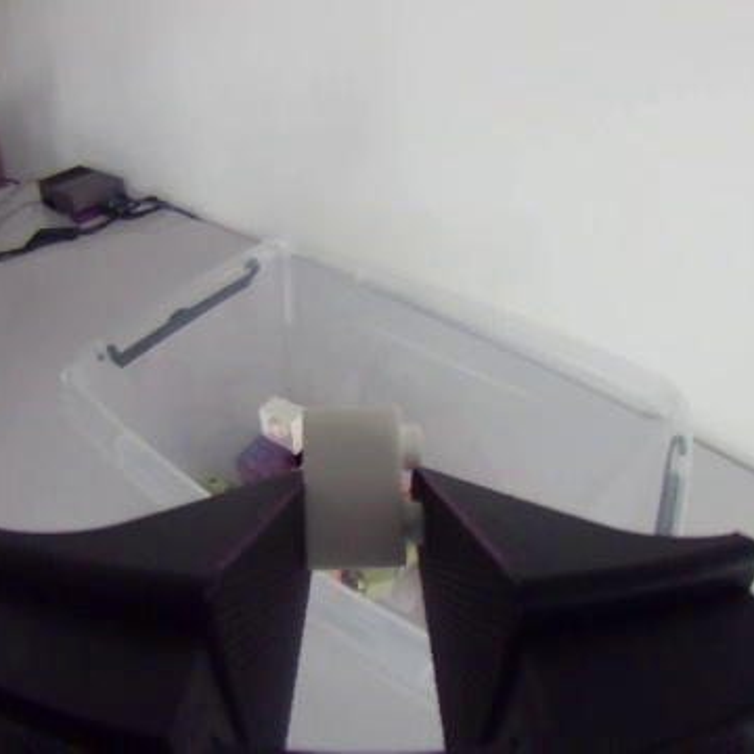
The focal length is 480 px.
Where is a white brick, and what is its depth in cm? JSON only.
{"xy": [355, 445], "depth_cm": 10.1}
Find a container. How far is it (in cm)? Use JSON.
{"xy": [164, 346], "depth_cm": 25.8}
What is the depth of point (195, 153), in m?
0.699
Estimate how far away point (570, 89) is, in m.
0.359
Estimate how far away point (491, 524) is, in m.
0.062
